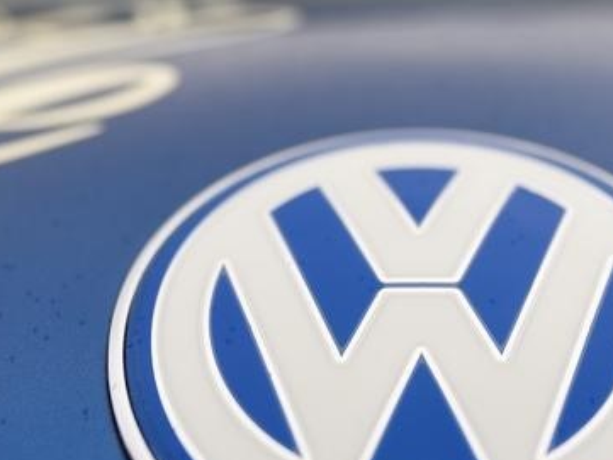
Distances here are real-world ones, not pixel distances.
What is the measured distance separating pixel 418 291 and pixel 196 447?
21cm

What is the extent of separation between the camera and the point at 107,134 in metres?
1.21

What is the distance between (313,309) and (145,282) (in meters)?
0.14

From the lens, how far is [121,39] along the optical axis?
1497 millimetres

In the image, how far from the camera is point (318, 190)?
3.51 ft

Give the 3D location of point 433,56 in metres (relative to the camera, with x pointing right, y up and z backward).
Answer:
(0.14, 0.19, -1.33)

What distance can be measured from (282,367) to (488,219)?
0.76ft

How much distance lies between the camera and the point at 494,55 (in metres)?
1.35

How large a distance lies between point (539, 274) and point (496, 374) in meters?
0.12

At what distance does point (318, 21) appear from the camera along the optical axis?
4.88ft

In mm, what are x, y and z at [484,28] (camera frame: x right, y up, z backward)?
(211, 240, -1449)

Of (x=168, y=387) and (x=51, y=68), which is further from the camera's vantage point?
(x=51, y=68)

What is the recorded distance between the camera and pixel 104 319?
0.98 m

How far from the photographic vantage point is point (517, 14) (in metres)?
1.52

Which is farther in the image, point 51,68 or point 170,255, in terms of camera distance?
point 51,68

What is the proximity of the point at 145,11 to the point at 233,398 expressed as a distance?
0.88 metres

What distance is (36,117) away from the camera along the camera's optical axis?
128 centimetres

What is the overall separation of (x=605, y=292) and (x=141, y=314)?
363 mm

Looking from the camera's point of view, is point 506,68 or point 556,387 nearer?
point 556,387

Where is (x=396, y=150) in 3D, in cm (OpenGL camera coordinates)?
(8, 7, -112)

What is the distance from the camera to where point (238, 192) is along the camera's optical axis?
108cm
